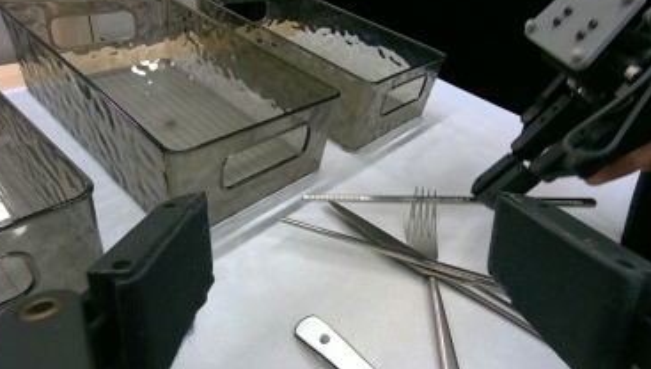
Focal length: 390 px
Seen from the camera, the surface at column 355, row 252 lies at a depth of 28 cm.
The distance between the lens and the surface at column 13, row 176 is 27 cm.
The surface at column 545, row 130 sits 27 cm from the camera.
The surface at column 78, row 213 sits 18 cm from the camera.
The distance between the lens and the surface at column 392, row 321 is 24 cm.
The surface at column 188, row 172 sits 23 cm from the camera.
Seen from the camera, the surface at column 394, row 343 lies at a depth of 23 cm.
